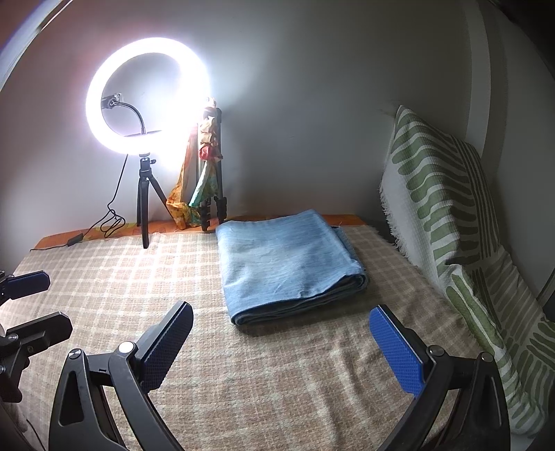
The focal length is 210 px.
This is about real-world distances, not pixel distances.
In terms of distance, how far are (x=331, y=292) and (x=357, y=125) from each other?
507 mm

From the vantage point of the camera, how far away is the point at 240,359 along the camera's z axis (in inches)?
10.00

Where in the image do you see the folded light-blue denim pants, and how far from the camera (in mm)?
[289,265], 400 mm

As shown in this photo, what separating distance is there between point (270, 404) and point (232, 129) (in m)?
0.552

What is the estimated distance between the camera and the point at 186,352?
24.7 cm

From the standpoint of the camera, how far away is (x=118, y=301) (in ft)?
0.952

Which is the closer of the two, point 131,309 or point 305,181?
point 131,309

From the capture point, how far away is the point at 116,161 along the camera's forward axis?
1.287 ft

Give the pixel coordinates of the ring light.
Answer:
(147, 95)

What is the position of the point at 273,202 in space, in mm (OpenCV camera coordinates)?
(-9, -116, 622)

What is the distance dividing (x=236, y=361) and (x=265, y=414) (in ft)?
0.273

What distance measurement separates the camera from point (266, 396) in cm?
21.2

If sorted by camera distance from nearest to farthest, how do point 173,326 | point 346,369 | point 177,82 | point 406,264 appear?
point 173,326
point 346,369
point 177,82
point 406,264

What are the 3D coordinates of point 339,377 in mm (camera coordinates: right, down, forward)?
(85, 184, 240)

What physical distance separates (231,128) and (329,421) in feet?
1.957

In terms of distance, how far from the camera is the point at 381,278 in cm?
42.8

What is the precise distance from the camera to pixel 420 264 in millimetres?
479

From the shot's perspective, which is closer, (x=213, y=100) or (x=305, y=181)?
(x=213, y=100)

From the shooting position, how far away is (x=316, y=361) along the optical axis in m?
0.263
